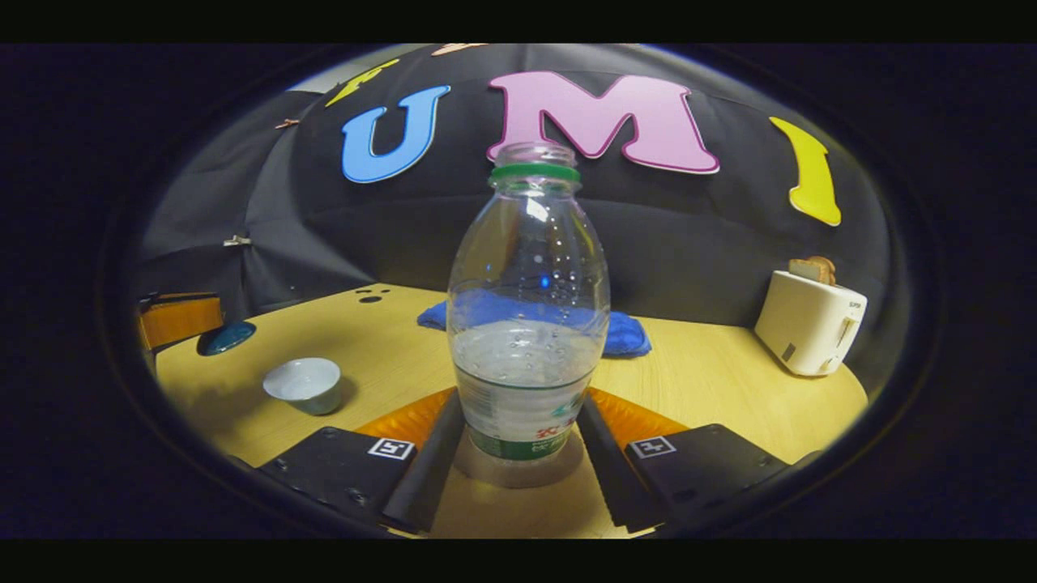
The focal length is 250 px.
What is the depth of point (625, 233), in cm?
37.4
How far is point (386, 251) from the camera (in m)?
0.551
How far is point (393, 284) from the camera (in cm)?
61.8
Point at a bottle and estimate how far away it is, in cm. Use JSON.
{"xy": [527, 296], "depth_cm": 8.3}
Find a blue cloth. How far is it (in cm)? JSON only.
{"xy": [628, 345], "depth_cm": 28.1}
